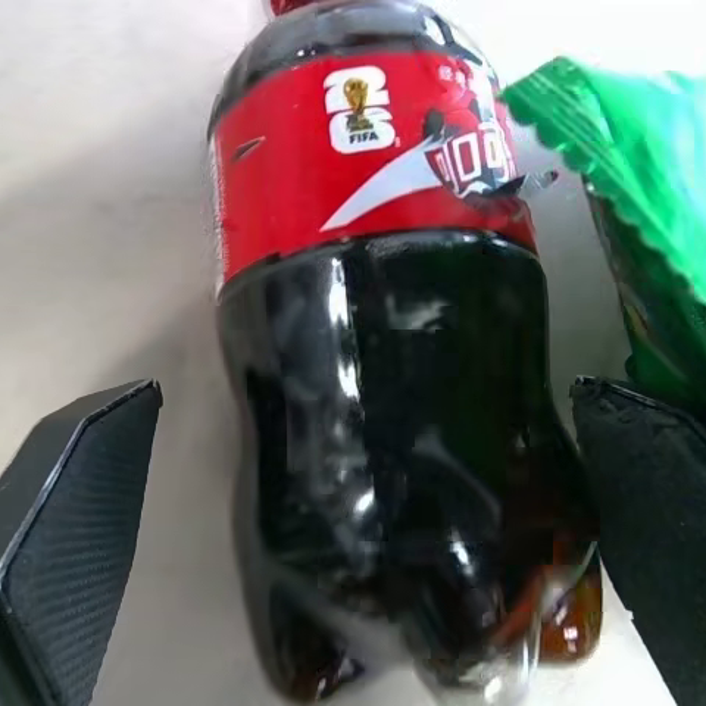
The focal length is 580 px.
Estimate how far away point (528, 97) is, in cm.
8.5
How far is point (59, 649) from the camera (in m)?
0.063
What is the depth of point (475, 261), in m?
0.085
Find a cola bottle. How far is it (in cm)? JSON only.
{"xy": [391, 412], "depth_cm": 7.7}
